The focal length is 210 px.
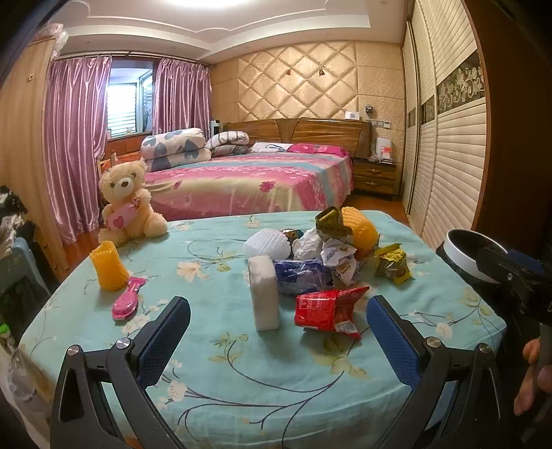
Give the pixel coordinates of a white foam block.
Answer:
(264, 294)

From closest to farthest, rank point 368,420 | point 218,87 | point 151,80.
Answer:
point 368,420 < point 151,80 < point 218,87

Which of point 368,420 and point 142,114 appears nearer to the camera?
point 368,420

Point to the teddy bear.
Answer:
(128, 204)

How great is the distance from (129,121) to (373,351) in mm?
3357

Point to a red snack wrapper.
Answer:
(328, 307)

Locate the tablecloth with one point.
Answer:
(242,363)

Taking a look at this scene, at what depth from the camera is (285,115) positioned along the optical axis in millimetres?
2475

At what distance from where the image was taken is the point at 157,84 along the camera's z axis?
1871 millimetres

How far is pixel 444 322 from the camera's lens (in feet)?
0.80

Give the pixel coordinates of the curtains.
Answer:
[76, 145]

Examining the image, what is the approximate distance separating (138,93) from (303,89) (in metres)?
2.22

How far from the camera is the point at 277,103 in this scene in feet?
7.97

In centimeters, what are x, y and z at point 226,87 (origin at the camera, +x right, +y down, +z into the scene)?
(-81.1, -226.7, 253.7)

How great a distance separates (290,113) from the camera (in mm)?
2442

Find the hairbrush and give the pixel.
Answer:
[128, 299]

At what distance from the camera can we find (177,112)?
2.33m

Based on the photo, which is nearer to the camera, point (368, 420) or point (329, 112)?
point (368, 420)

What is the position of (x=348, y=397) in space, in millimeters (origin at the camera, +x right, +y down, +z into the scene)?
(68, 157, 172)

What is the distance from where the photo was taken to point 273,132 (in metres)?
2.54

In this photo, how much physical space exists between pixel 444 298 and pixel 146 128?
3205 millimetres

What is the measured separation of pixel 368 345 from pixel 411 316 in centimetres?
9.0

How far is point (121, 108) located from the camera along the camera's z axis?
188.4cm
